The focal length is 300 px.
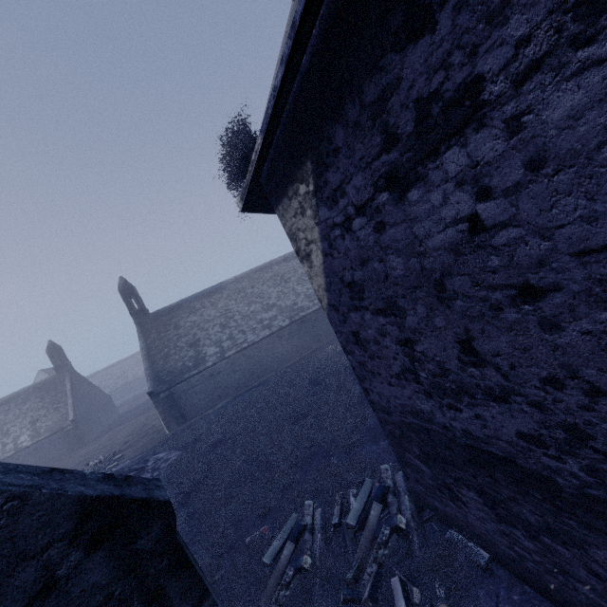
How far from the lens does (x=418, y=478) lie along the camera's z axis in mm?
5668

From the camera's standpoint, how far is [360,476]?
24.2ft

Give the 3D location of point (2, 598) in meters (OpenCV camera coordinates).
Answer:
(-1.80, 1.77, 1.82)

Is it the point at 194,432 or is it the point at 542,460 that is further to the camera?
the point at 194,432

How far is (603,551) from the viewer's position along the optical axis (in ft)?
9.41

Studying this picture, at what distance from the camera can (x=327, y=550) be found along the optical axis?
5.86 m

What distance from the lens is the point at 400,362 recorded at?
14.4 feet

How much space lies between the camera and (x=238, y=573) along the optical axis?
21.5 ft

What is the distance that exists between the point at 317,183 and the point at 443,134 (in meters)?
2.08

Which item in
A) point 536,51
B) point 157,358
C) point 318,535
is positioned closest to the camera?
point 536,51

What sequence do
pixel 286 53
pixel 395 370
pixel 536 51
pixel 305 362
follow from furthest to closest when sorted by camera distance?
pixel 305 362, pixel 395 370, pixel 286 53, pixel 536 51

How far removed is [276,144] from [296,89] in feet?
3.57

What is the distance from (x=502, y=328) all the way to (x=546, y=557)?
316cm

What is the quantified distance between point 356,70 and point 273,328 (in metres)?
22.9

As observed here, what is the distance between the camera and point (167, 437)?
1936cm

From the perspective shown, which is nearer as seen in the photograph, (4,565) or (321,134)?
(4,565)

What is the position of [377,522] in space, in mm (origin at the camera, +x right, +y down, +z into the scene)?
(1396, 4153, 5766)

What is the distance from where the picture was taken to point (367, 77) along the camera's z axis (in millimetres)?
2707

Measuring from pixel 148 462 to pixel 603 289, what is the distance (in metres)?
20.4

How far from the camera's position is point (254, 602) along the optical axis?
5.45 metres

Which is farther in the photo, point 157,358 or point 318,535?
point 157,358

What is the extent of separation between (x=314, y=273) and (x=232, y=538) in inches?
275

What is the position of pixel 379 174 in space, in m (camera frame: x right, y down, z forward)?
(0.78, -1.31, 3.10)
